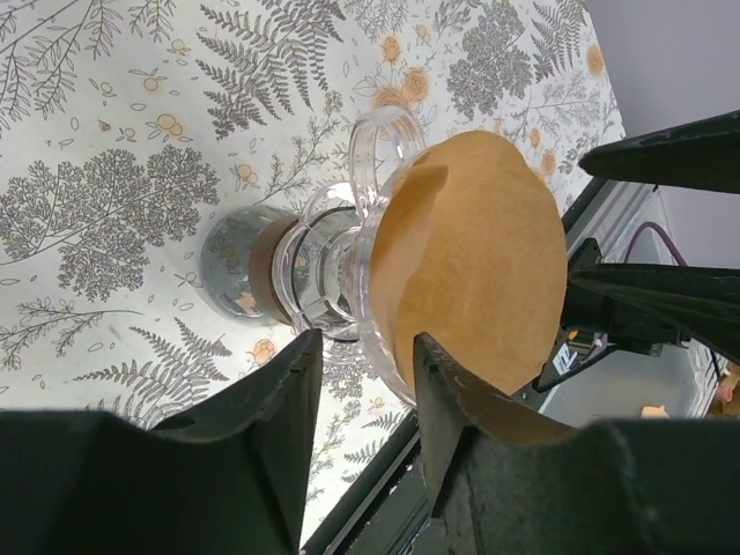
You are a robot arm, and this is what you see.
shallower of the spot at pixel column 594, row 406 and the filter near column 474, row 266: filter near column 474, row 266
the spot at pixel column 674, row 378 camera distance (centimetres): 81.5
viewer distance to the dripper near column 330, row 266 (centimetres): 21.7
